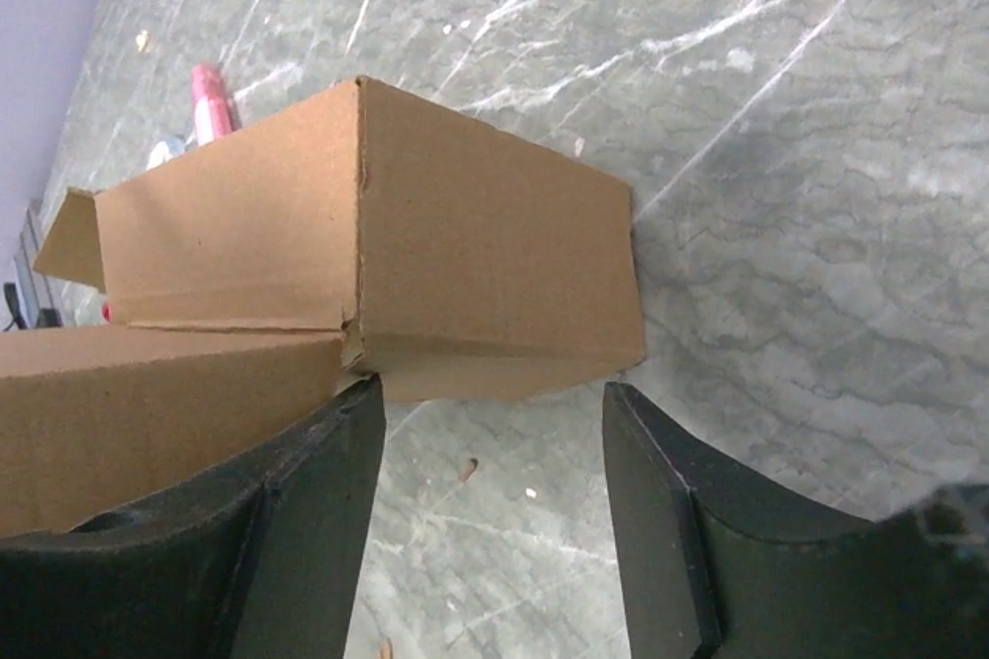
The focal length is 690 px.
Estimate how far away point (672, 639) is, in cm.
8.3
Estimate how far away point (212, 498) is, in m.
0.084
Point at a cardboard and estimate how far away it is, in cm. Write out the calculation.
Position in the image: (371, 221)
Endpoints: (332, 332), (399, 91)
Apparent span = √((399 − 332)² + (332 − 91)²) = 250 px
Actual span ≈ 5.1 cm
Depth = focal length × actual span ÷ apparent span = 690 × 5.1 ÷ 250 = 14.1 cm
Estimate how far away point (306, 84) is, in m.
0.344
